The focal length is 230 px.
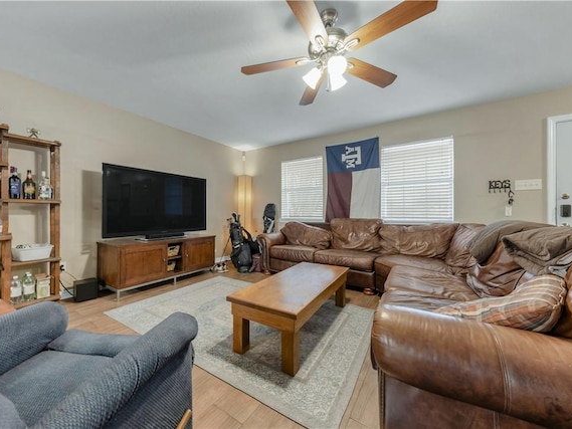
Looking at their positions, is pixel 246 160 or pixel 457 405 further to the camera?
pixel 246 160

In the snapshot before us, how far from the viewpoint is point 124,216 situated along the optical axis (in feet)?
9.20

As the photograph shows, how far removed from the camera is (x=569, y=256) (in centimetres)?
107

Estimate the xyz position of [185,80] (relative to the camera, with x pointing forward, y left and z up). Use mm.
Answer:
(2405, 1064, 1400)

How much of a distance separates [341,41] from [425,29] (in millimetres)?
713

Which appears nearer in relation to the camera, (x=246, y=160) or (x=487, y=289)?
(x=487, y=289)

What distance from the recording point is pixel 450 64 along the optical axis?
223cm

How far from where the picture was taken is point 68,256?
105 inches

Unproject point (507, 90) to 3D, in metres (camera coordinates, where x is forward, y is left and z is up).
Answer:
(2.73, -2.49, 1.40)

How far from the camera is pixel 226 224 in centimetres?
473

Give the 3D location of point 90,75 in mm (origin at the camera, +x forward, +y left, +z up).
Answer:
(2295, 1989, 1407)

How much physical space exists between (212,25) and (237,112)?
1450mm

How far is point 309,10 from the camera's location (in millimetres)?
1303

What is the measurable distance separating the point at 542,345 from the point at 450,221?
3024 millimetres

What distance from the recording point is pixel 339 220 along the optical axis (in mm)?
3844

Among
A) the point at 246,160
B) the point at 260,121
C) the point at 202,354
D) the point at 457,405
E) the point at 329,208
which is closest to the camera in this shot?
the point at 457,405

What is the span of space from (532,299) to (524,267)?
2.45ft

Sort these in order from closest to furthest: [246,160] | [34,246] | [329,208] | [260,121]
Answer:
[34,246] → [260,121] → [329,208] → [246,160]

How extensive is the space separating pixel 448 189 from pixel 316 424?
335 centimetres

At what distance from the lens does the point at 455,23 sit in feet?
5.70

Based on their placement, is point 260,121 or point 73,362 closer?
point 73,362

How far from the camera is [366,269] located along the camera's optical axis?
2893 mm

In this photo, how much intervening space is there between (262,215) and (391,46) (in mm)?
3583
